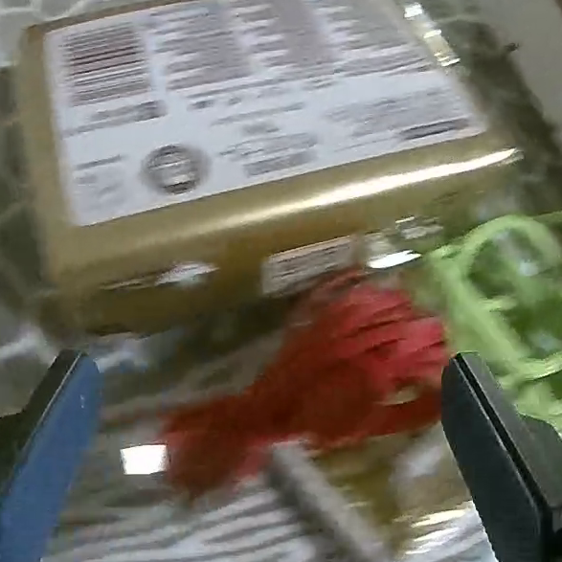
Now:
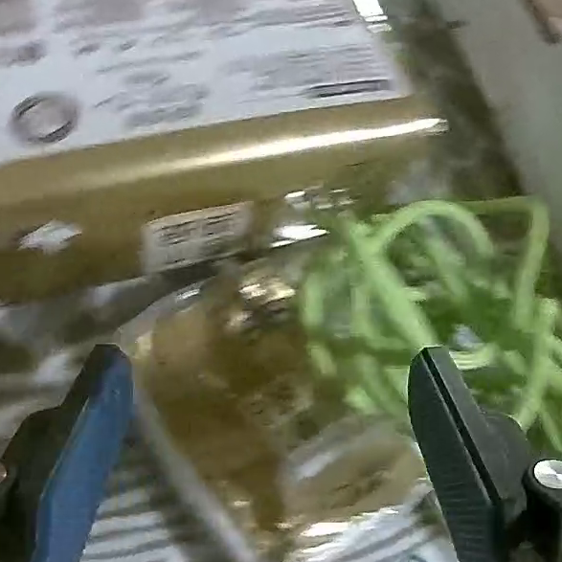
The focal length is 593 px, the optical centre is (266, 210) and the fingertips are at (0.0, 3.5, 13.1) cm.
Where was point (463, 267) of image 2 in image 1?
[536, 275]
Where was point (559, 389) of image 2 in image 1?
out of view
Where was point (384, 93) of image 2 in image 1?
[465, 131]
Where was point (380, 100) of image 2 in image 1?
[463, 137]
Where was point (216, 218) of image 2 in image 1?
[328, 250]
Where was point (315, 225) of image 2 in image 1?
[411, 250]
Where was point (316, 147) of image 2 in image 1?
[412, 183]
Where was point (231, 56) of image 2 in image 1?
[330, 105]
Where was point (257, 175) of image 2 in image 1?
[362, 211]
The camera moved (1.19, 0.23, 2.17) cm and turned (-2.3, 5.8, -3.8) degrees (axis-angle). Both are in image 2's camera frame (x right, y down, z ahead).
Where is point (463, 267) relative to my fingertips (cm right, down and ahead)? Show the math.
Match in image 1: (536, 275)
Lens distortion: too large to triangulate
Depth by eye ≈ 16.7 cm
Right of the camera ≈ 5.8 cm
Down from the camera ≈ 1.7 cm
Offset = (right, down, depth) - fingertips = (5.8, 1.7, 16.7) - (0.0, 3.5, 13.1) = (5.8, -1.8, 3.6) cm
If I closed now, would that point be between the fingertips? no
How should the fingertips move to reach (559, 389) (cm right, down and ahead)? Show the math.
Match in image 1: out of view, so can't triangulate
Depth by eye ≈ 14.6 cm
Right of the camera ≈ 8.2 cm
Down from the camera ≈ 5.0 cm
Offset = (right, down, depth) - fingertips = (8.2, 5.0, 14.6) - (0.0, 3.5, 13.1) = (8.2, 1.5, 1.5) cm
If I closed now, would that point be between the fingertips? no
